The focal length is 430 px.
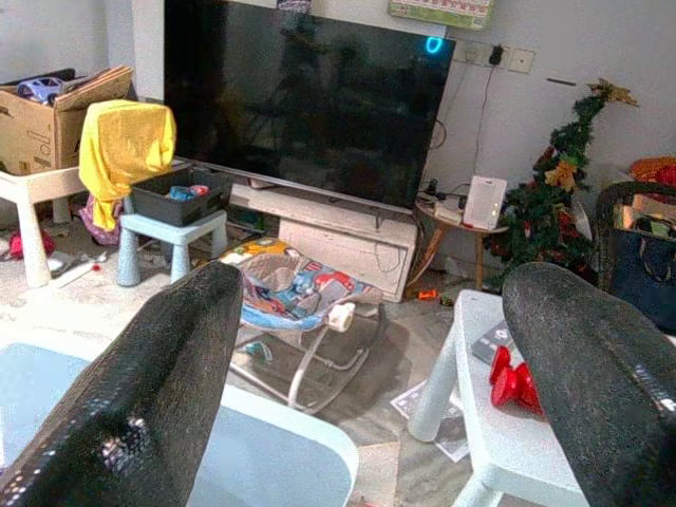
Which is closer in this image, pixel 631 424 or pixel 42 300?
pixel 631 424

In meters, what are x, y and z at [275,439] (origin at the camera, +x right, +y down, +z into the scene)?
(-0.052, 0.163, 0.363)

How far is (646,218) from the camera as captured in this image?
1.29 metres

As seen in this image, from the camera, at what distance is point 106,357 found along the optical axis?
0.06 metres

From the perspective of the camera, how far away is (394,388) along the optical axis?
4.119 ft

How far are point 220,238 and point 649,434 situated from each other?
1.57 m

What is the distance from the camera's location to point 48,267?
140.9 centimetres

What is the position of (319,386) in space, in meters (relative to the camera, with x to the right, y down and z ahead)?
(-0.049, 0.390, 1.213)

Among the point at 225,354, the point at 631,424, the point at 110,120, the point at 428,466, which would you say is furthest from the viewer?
the point at 110,120

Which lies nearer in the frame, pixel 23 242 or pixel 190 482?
pixel 190 482

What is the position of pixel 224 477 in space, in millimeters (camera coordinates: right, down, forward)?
(-101, 206, 383)

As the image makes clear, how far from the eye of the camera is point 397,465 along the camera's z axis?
104.0 centimetres

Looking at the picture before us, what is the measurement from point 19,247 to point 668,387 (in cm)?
184.5

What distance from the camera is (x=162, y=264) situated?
1.61 meters

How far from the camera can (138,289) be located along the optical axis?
146.6 cm

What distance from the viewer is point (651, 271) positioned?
121.7cm

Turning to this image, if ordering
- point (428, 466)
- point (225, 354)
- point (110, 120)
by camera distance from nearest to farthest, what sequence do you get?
point (225, 354) < point (428, 466) < point (110, 120)

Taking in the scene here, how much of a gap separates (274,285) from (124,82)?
2.806ft

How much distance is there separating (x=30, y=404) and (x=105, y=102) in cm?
117.0

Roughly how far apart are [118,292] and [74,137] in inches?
20.36

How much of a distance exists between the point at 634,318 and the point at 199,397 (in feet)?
0.24

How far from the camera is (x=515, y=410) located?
657 mm

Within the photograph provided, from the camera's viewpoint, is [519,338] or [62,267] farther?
[62,267]
